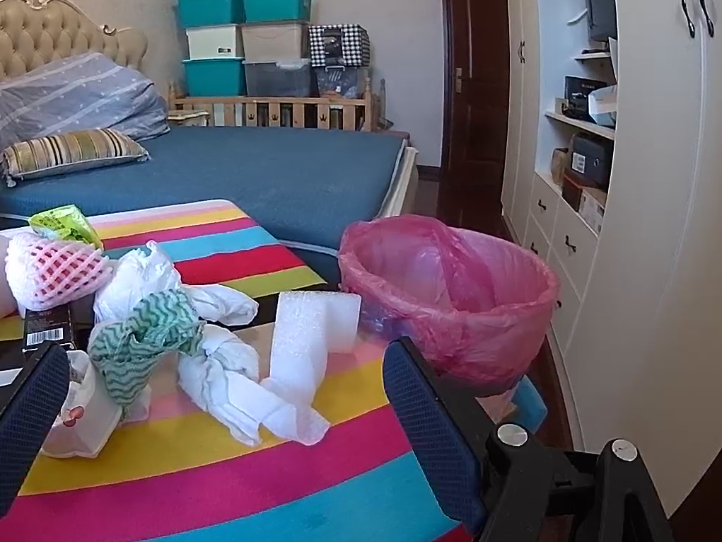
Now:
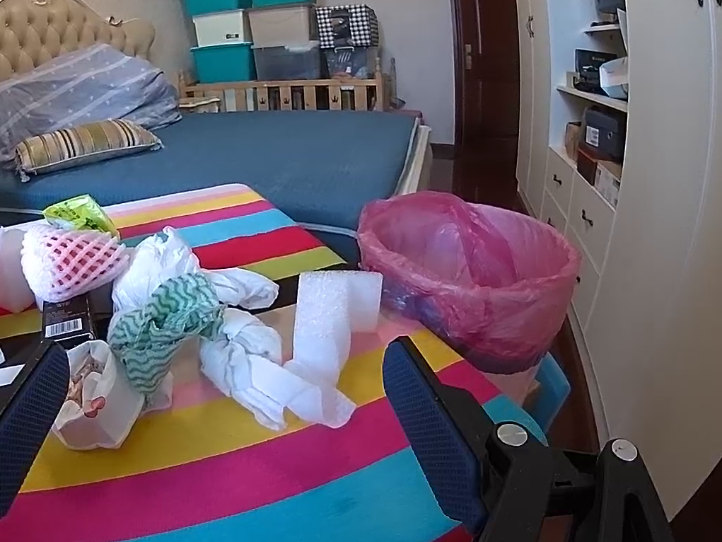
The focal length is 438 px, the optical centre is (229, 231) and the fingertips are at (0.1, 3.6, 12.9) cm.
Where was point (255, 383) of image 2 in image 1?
[231, 399]
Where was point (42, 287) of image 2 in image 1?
[25, 295]
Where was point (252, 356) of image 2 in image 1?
[229, 372]
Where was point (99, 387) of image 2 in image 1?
[77, 397]
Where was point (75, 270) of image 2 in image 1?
[58, 280]
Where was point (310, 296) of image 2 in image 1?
[289, 316]
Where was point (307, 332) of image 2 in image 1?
[285, 350]
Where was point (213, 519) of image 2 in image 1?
[188, 530]
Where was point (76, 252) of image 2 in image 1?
[60, 263]
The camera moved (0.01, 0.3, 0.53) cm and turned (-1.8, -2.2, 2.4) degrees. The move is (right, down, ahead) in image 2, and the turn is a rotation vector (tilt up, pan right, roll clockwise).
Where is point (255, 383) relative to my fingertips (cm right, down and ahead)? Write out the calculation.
Same point in image 1: (231, 399)
Lens distortion: small
Corrected for the turn = (231, 399) rotated by (1.8, 2.2, -2.4) degrees = (254, 383)
Shift in x = 254 - 255 = -1 px, too small to triangulate
Estimated depth ≈ 24.5 cm
Right of the camera ≈ 1.5 cm
Down from the camera ≈ 8.9 cm
Offset = (right, down, depth) - fingertips = (1.5, 8.9, 24.5) - (0.1, 3.6, 12.9) = (1.4, 5.3, 11.6) cm
Would the fingertips close on that exact spot? no
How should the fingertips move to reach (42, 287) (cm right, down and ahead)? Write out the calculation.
Same point in image 1: (25, 295)
Lens distortion: too large to triangulate
Estimated depth ≈ 30.8 cm
Right of the camera ≈ -14.1 cm
Down from the camera ≈ 4.2 cm
Offset = (right, down, depth) - fingertips = (-14.1, 4.2, 30.8) - (0.1, 3.6, 12.9) = (-14.2, 0.6, 17.9) cm
Would the fingertips close on that exact spot? no
